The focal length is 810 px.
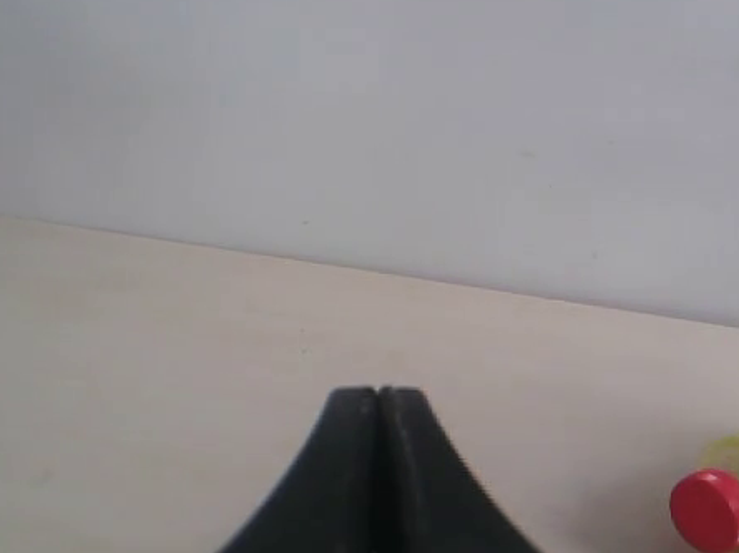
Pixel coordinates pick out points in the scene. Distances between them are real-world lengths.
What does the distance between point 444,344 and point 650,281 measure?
20.7 cm

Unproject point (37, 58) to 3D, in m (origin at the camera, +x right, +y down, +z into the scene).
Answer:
(-0.258, -0.170, 0.634)

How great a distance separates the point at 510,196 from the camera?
2.196ft

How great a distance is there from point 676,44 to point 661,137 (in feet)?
0.239

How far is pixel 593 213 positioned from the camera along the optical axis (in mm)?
672

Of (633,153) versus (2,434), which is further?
(633,153)

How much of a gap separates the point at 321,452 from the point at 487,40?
0.557m

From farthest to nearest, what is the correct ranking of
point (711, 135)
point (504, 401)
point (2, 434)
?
point (711, 135) → point (504, 401) → point (2, 434)

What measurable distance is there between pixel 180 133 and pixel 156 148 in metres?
0.024

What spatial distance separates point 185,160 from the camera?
26.35 inches

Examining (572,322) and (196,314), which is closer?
(196,314)

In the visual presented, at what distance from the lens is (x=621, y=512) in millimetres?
475

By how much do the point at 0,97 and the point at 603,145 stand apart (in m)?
0.481

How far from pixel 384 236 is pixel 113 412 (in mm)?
286

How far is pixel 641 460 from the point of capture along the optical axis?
52.3 centimetres

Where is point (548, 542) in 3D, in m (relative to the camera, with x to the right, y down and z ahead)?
(0.095, 0.140, 0.444)

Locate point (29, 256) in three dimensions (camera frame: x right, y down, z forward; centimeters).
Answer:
(-26.7, -1.6, 64.7)

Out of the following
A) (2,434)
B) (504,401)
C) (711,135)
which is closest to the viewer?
(2,434)

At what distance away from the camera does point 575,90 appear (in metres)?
0.622

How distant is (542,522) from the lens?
458 millimetres

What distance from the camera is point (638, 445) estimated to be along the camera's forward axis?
537 millimetres

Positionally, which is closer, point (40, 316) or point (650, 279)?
point (40, 316)

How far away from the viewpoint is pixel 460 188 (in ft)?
2.191
